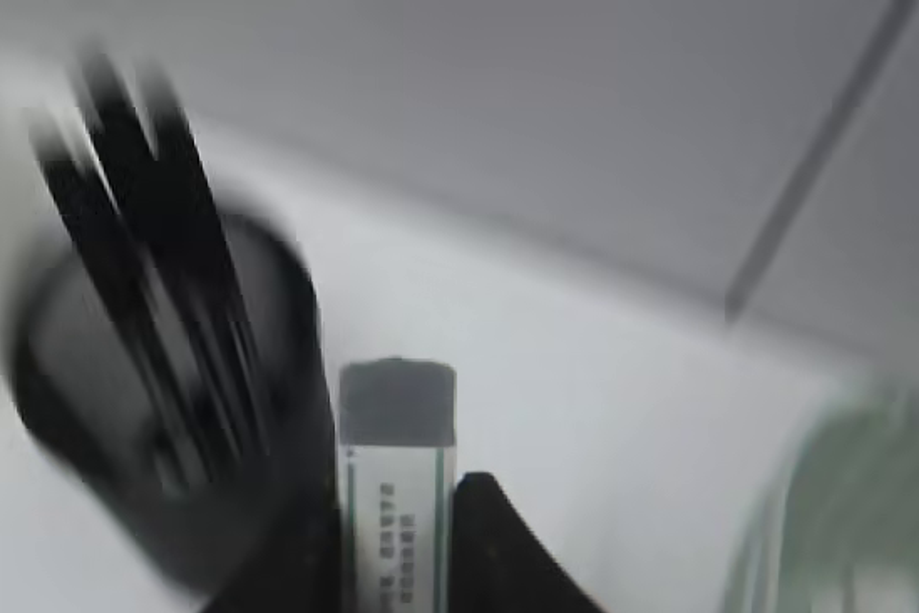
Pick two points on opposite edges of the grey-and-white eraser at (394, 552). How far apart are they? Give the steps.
Actual size ≈ 1.3 cm
Opposite edges: (345, 552), (447, 552)
Size in the image = 447 - 345 = 102 px
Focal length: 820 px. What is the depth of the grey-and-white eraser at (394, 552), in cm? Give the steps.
Depth = focal length * actual size / size in the image = 820 * 1.3 / 102 = 10.5 cm
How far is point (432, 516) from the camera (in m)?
0.106
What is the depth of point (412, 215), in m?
0.331
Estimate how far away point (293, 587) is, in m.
0.088
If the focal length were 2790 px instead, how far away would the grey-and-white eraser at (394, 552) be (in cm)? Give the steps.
Depth = focal length * actual size / size in the image = 2790 * 1.3 / 102 = 35.6 cm
